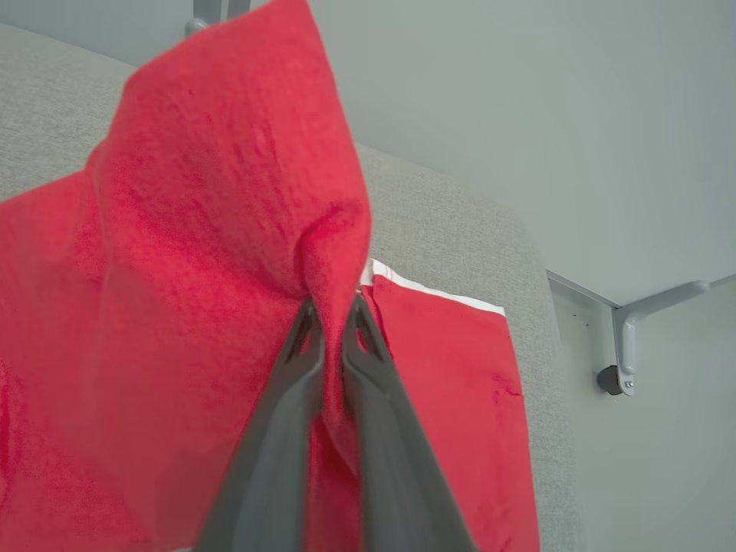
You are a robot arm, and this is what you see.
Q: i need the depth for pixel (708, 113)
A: The estimated depth of pixel (708, 113) from the camera is 62cm.
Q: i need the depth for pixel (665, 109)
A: The estimated depth of pixel (665, 109) from the camera is 62cm.
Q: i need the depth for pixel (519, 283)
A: The estimated depth of pixel (519, 283) from the camera is 38cm.
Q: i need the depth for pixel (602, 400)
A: The estimated depth of pixel (602, 400) from the camera is 103cm.
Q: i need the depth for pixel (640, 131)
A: The estimated depth of pixel (640, 131) from the camera is 65cm.
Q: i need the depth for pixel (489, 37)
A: The estimated depth of pixel (489, 37) from the camera is 53cm.
